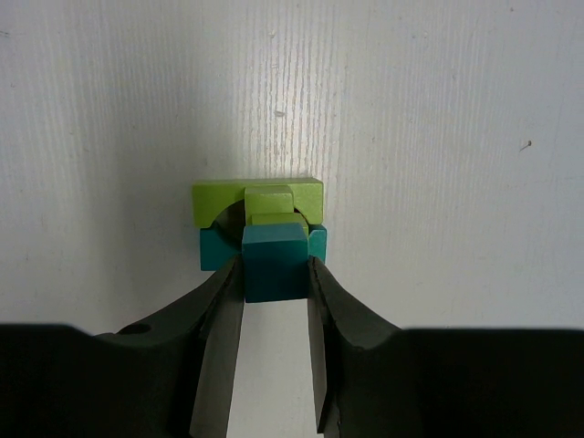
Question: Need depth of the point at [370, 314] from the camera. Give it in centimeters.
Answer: 8.7

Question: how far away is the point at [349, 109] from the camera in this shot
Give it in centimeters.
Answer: 22.6

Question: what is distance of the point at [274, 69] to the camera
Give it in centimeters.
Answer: 21.3

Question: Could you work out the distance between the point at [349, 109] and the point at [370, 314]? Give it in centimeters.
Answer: 16.9

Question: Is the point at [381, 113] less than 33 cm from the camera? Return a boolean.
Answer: true

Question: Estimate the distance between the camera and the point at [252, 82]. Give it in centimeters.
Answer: 21.3

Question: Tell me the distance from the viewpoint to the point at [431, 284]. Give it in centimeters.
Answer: 26.5

